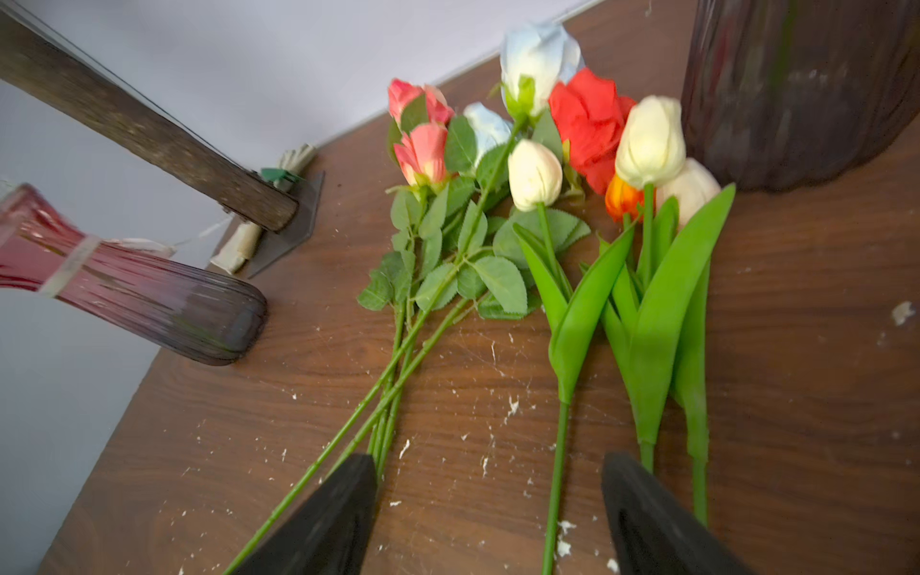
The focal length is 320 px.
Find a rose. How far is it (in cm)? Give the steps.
Position in the image: (541, 54)
Opposite edges: (501, 73), (581, 67)
Size in pixels = sqrt((581 - 501)**2 + (73 - 67)**2) = 80 px
Actual size ~ 6.4 cm
Depth = focal length * actual size / size in pixels = 320 * 6.4 / 80 = 25.6 cm
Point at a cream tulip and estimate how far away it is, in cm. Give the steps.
Position in the image: (534, 168)
Opposite edges: (532, 141), (538, 203)
Size in pixels = sqrt((538 - 532)**2 + (203 - 141)**2) = 62 px
Actual size ~ 4.1 cm
Depth = focal length * actual size / size in pixels = 320 * 4.1 / 62 = 21.2 cm
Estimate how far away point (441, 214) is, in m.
0.310
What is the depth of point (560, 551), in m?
0.167
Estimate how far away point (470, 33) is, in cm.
43.8
